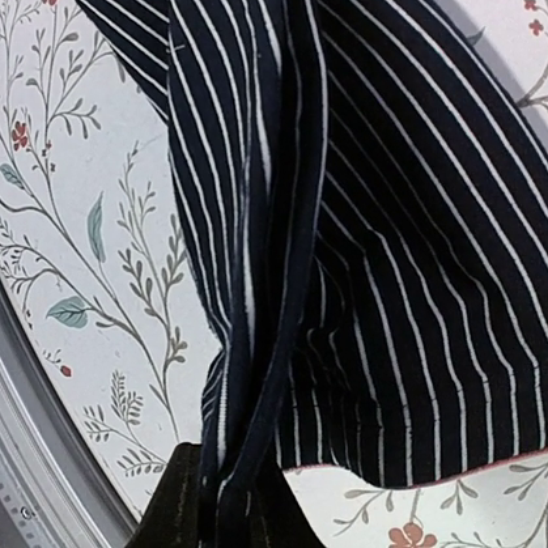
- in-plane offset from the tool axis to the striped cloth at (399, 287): Right 5 cm and up 3 cm
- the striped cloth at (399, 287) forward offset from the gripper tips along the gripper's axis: 3 cm
